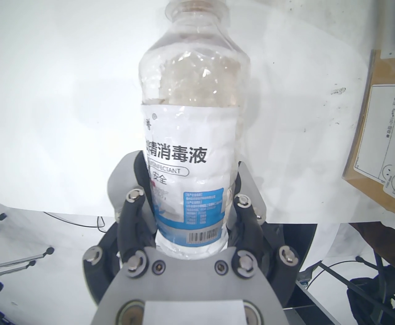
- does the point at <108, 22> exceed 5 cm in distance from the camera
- yes
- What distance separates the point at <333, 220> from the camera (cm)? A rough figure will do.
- 17 cm
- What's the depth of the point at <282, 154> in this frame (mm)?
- 137 mm
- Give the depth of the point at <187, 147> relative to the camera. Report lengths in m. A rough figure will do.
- 0.07 m
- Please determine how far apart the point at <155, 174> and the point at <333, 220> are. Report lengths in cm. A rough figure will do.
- 23 cm
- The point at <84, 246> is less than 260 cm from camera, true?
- yes
